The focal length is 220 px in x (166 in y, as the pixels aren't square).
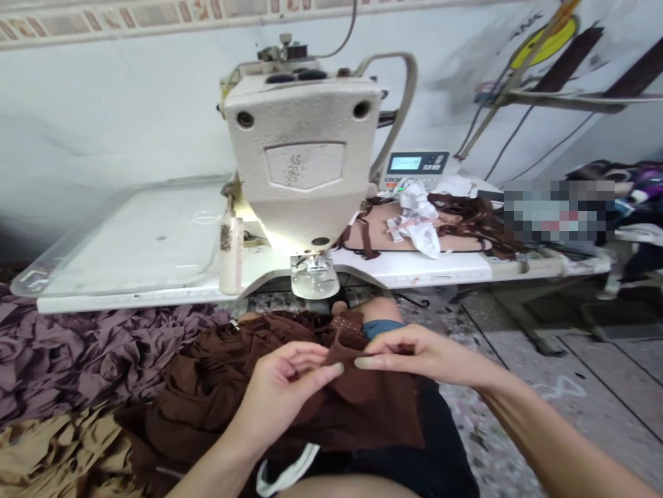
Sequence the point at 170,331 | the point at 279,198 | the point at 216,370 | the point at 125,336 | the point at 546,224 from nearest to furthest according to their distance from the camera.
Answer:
the point at 279,198 → the point at 216,370 → the point at 546,224 → the point at 125,336 → the point at 170,331

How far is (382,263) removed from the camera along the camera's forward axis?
0.50 meters

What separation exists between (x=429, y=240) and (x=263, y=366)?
0.45 m

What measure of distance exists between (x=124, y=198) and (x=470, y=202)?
104.7cm

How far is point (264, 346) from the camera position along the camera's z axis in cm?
38.7

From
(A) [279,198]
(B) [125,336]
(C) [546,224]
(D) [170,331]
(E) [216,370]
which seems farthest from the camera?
(D) [170,331]

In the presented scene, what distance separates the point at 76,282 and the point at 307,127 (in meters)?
0.65

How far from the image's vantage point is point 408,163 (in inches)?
24.75

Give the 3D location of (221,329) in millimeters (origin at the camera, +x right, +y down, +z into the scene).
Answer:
(-250, 244, 459)

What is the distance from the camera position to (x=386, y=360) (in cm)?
26.4

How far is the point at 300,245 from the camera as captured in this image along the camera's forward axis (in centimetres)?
21.5

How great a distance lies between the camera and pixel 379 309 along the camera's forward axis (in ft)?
1.91

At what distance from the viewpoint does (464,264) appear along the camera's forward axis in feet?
1.68

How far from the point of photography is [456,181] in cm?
77.1

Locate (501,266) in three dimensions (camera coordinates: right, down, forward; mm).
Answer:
(343, 49, 521)

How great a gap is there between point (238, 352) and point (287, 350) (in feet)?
0.66

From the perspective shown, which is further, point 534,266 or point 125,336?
point 125,336

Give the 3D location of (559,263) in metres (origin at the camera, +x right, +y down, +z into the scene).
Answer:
(0.461, 0.040, 0.542)

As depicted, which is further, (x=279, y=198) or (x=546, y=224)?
(x=546, y=224)

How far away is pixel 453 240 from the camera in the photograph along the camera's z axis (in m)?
0.53

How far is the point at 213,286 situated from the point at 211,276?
1.32 inches

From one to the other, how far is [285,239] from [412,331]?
217 millimetres

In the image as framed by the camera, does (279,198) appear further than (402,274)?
No
